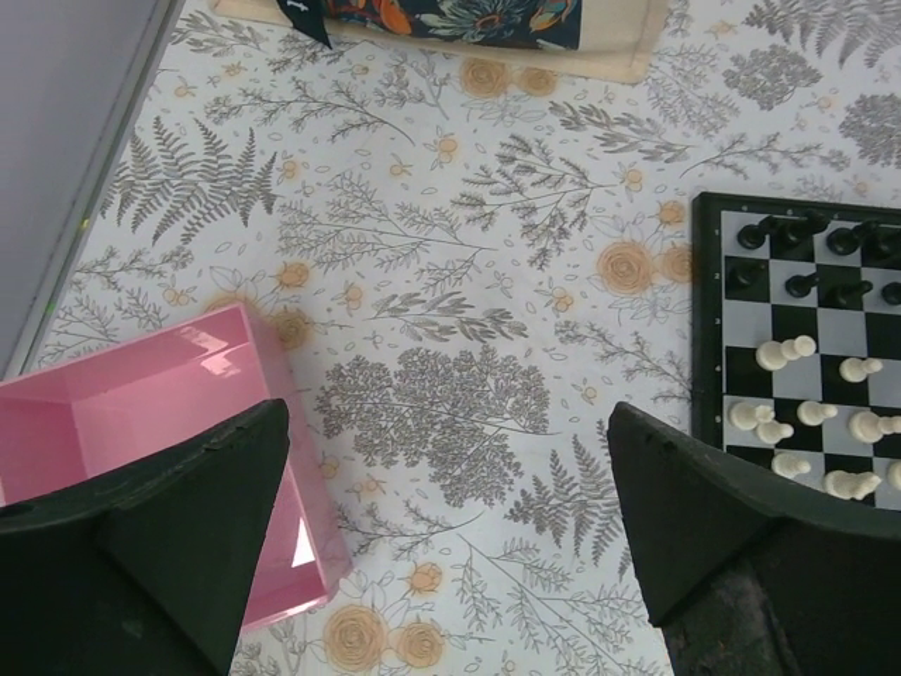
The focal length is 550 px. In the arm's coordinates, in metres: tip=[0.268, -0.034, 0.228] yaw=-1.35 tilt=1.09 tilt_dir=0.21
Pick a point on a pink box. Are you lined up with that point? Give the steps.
Pink box: at (141, 423)
Spot straight below the gripper: (443, 445)
Error right in the image ≈ -0.199 m
Error up in the image ≈ 0.011 m
Image right, in the arm's axes = (cos(yaw), sin(yaw)) = (cos(-1.35), sin(-1.35)) = (0.219, -0.976)
Image up, in the arm's axes = (-sin(yaw), cos(yaw)) = (0.976, 0.219)
Move = error right × image right + error up × image up = -0.199 × (0.219, -0.976) + 0.011 × (0.976, 0.219) = (-0.033, 0.197) m
Target = tip + move = (0.268, -0.034) + (-0.033, 0.197) = (0.235, 0.163) m
Distance to move = √((-0.033)² + 0.197²) = 0.200 m
Lined up (within 0.02 m)? 0.200 ≥ 0.02, so no
